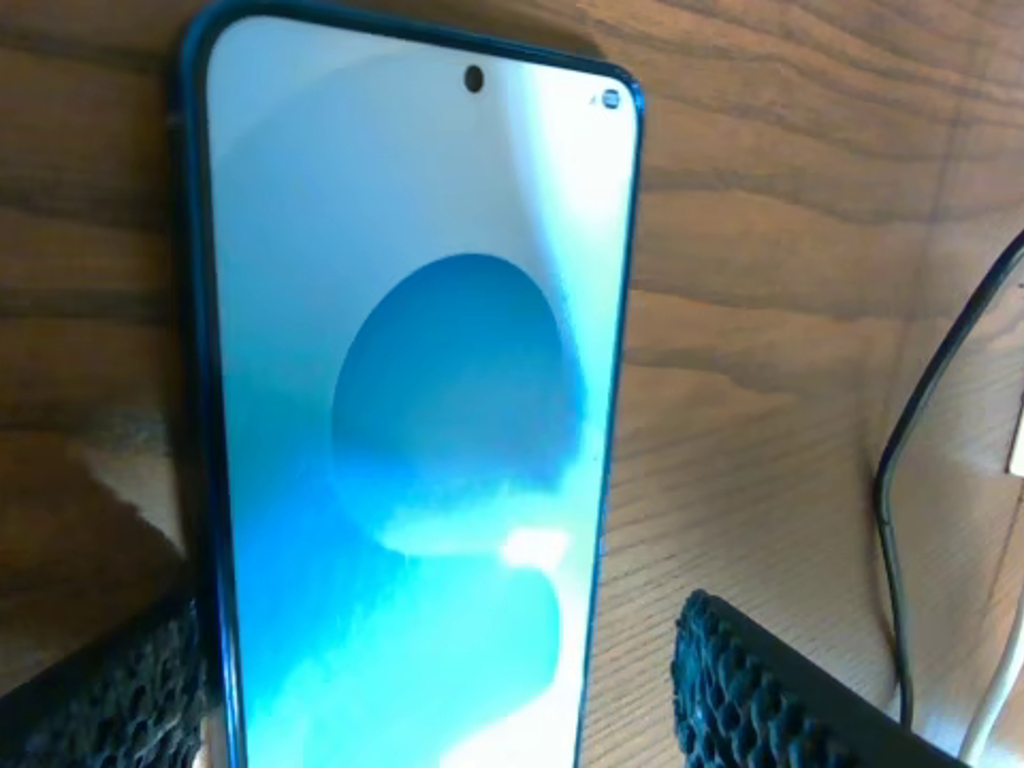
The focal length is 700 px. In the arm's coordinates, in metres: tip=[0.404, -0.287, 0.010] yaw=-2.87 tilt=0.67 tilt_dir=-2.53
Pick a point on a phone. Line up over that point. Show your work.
Phone: at (408, 163)
Spot straight below the gripper: (407, 605)
Offset right in the picture ~ 0.001 m
Offset up in the picture ~ 0.062 m
Picture right, in the arm's axes = (cos(yaw), sin(yaw)) = (cos(-2.87), sin(-2.87)) = (-0.963, -0.268)
Picture up, in the arm's axes = (-sin(yaw), cos(yaw)) = (0.268, -0.963)
Move = offset right * picture right + offset up * picture up = 0.001 * (-0.963, -0.268) + 0.062 * (0.268, -0.963) = (0.016, -0.060) m
New position = tip + move = (0.404, -0.287) + (0.016, -0.060) = (0.420, -0.347) m
Distance to move = sqrt(0.016**2 + (-0.060)**2) = 0.062 m
Already lined up (within 0.02 m)? 0.062 >= 0.02, so no
